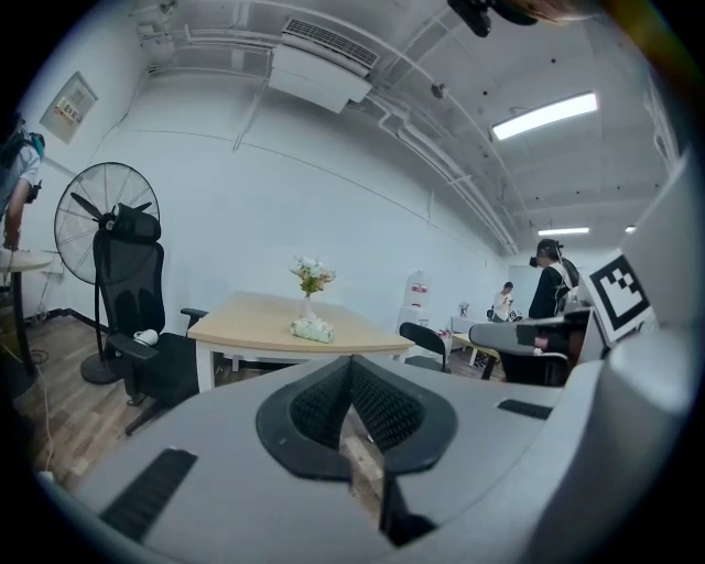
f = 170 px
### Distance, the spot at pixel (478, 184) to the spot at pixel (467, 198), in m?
About 1.164 m

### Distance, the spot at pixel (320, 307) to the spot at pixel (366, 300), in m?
About 0.657 m

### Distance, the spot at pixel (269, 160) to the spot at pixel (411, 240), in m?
About 1.925 m

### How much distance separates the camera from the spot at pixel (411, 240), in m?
About 2.158 m

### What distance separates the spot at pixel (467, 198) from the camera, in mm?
About 2304 mm

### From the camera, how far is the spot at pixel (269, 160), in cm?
About 130.8 cm

